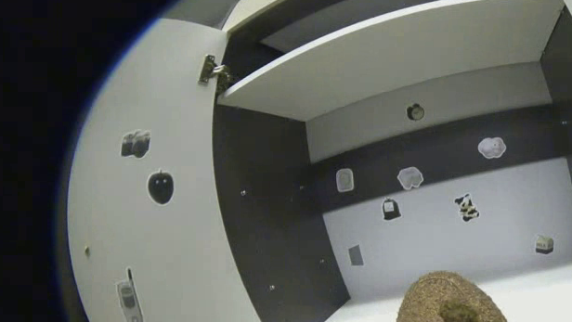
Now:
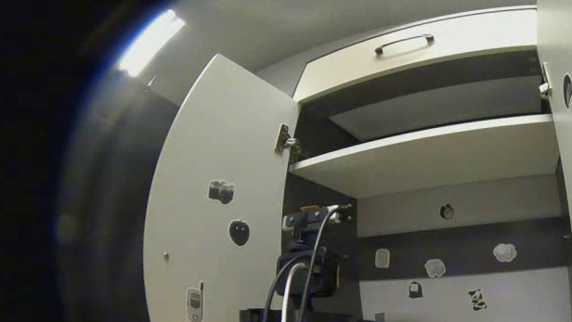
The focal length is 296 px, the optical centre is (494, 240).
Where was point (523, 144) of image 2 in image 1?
[510, 24]
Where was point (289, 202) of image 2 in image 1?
[220, 140]
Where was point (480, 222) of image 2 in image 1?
[457, 117]
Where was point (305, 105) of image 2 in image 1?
[234, 33]
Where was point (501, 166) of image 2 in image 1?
[477, 50]
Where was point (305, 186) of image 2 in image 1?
[239, 117]
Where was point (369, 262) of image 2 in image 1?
[329, 188]
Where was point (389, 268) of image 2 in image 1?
[355, 190]
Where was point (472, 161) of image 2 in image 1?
[442, 46]
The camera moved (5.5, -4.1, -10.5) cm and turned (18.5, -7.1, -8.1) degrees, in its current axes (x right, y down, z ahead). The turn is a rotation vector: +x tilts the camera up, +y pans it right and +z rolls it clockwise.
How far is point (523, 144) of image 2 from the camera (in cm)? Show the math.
Same point in image 1: (510, 24)
Lens distortion: too large to triangulate
Depth ≈ 50.5 cm
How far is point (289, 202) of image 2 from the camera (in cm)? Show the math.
Same point in image 1: (220, 140)
Lens distortion: too large to triangulate
Depth ≈ 47.0 cm
